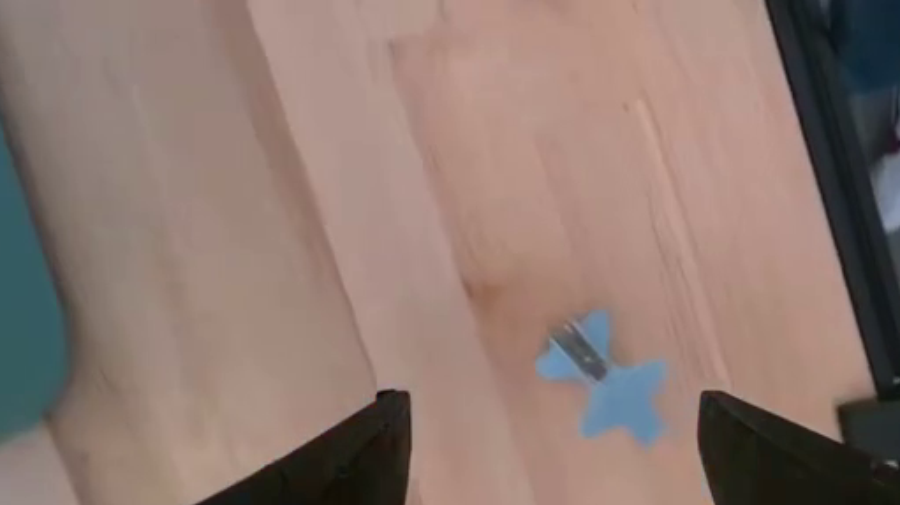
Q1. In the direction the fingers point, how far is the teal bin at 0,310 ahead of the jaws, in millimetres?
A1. about 117 millimetres

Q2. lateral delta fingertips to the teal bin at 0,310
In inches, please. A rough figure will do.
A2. 8 inches left

